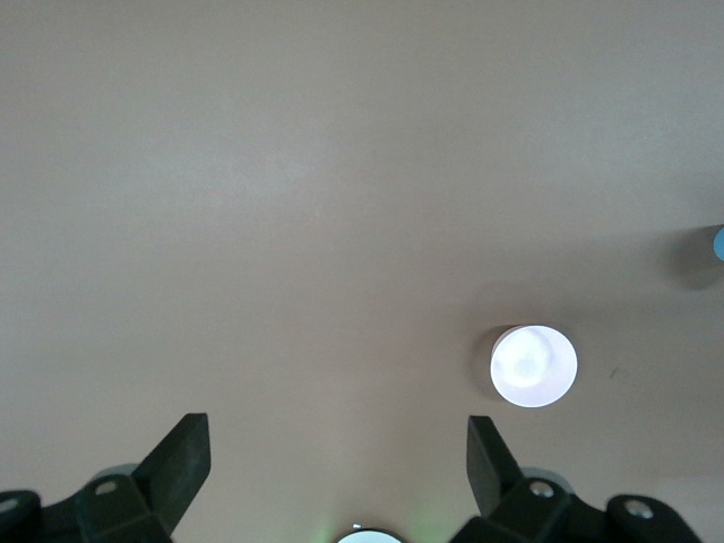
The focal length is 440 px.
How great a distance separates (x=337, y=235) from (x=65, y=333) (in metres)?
0.452

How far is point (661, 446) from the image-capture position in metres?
0.659

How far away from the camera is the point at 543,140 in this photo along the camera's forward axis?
0.598 metres

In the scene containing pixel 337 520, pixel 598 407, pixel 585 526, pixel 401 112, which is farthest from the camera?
pixel 337 520

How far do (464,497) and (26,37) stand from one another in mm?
928

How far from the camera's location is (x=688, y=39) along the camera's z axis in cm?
56.9

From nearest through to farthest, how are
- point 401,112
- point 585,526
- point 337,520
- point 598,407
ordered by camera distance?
point 585,526, point 401,112, point 598,407, point 337,520

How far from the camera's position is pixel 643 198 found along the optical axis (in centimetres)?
60.4

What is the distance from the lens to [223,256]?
643 millimetres

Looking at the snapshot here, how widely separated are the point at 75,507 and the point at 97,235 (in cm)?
64.9

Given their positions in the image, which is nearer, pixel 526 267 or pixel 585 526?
pixel 585 526

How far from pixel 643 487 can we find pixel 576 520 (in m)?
0.736

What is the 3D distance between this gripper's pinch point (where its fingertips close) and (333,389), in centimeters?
51.8

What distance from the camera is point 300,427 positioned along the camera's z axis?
2.233ft

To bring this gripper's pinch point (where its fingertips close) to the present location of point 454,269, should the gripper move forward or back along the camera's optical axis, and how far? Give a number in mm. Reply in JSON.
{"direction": "forward", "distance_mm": 467}

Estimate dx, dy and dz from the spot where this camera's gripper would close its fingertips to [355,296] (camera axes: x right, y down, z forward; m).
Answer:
(-0.004, -0.032, 0.480)

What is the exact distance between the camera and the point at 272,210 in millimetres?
630

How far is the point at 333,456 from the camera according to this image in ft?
2.251

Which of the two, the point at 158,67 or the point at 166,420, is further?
the point at 166,420

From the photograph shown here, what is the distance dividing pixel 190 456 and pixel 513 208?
1.856 ft

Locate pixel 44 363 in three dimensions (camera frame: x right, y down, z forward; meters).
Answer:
(-0.505, 0.137, 0.684)

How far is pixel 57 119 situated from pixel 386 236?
0.501m

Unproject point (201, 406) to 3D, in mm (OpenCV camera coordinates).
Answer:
(-256, 204, 683)

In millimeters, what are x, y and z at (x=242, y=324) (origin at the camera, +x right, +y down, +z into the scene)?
(-185, 72, 659)

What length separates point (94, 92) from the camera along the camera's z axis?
0.614 m

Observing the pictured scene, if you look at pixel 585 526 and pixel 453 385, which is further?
pixel 453 385

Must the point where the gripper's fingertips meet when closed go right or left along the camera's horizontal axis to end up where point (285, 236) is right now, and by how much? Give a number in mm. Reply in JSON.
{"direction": "left", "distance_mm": 105}
